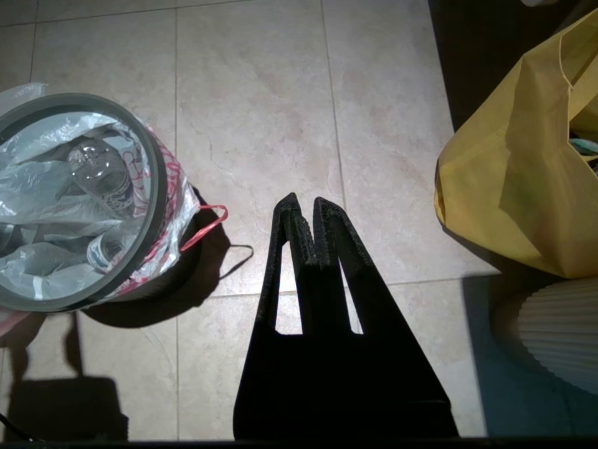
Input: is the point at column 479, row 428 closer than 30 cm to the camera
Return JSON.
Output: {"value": false}
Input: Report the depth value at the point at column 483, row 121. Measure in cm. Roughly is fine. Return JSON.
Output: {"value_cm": 55}
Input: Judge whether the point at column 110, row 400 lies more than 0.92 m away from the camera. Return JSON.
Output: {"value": false}
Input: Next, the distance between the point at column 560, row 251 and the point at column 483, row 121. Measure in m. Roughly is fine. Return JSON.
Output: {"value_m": 0.20}
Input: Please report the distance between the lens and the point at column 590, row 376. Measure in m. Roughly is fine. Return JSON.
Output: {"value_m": 0.45}
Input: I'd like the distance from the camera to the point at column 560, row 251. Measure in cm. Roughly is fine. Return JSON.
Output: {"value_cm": 54}
